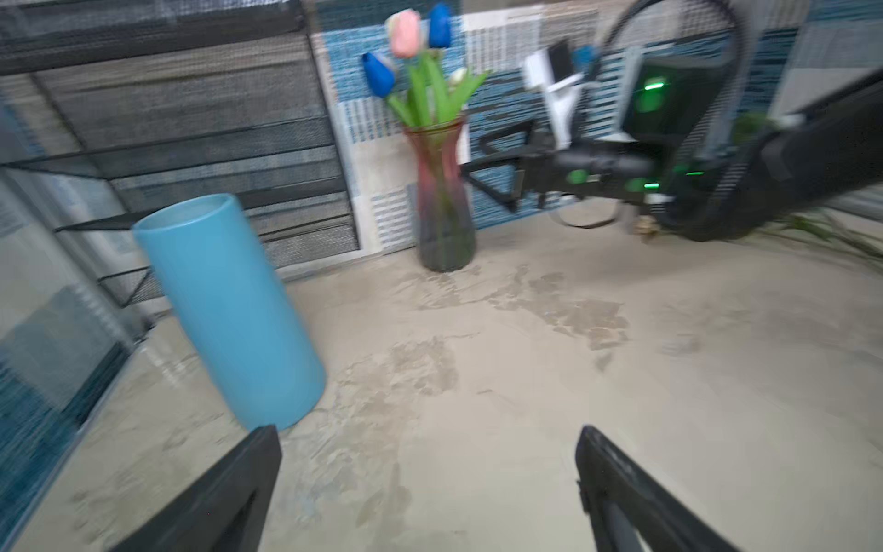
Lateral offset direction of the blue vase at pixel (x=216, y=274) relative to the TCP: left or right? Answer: left
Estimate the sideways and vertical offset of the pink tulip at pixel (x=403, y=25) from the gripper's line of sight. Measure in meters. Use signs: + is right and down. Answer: [-0.019, -0.159]
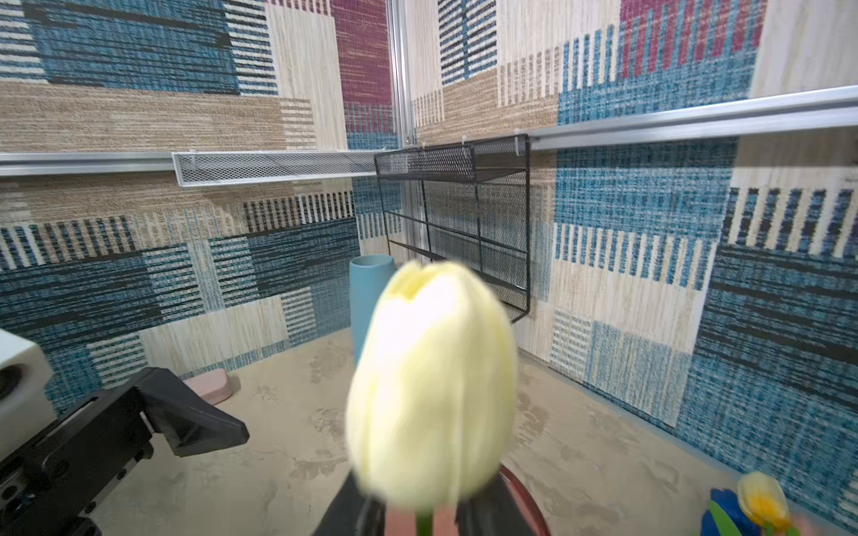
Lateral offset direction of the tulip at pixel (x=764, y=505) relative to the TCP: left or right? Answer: right
